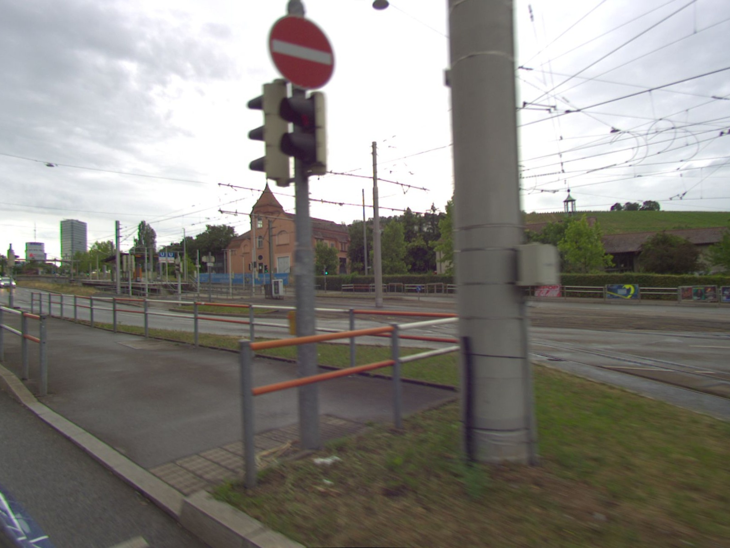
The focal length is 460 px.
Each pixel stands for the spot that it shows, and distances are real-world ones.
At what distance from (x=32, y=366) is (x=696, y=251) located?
2221 inches

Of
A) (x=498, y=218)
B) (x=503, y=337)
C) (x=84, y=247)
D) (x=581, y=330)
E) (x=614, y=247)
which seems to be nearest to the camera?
(x=498, y=218)

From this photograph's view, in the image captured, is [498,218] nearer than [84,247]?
Yes

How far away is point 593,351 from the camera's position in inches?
368

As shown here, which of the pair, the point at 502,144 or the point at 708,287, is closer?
the point at 502,144

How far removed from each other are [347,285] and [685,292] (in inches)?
1364

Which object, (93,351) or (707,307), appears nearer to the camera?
(93,351)

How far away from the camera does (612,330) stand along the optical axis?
13.2 metres

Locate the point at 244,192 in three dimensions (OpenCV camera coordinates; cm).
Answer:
(-751, -499, 2842)

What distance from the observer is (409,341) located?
449 inches

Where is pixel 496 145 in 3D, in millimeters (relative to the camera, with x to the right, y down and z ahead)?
(943, -896, 3271)

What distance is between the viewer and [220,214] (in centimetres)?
2703

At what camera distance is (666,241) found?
158 ft

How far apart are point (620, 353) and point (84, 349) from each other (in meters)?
11.2

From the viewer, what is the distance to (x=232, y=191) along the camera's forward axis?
27.9 m

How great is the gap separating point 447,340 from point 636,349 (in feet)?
13.3

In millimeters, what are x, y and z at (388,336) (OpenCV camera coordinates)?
(630, 1672, 12478)

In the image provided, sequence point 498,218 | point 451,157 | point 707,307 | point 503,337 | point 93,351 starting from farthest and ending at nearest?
point 707,307 → point 503,337 → point 93,351 → point 451,157 → point 498,218

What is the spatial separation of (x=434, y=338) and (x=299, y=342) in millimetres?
3680

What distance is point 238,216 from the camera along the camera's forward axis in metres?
28.0

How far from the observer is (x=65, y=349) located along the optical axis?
998 centimetres

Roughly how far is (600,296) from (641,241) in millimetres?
28905

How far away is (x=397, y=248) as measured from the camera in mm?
55277
